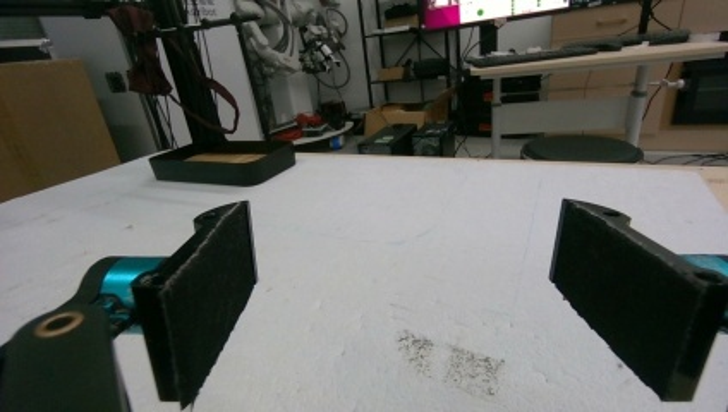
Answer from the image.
Input: Give me the range from the camera to the surface at x=412, y=232.
Output: Roughly 0.29 metres.
Input: From the camera, how far is the surface at x=593, y=50?
Output: Roughly 1.34 metres.
Input: I'm trying to tell which is farther from the camera, the surface at x=625, y=21 or the stand located at x=222, y=163.
Output: The surface at x=625, y=21.
Input: Let me check the distance from the surface at x=412, y=232 to the stand located at x=222, y=163.
Output: Roughly 0.27 metres.
Input: Which is at less depth: the surface at x=364, y=105 or the surface at x=74, y=172?
Output: The surface at x=74, y=172.
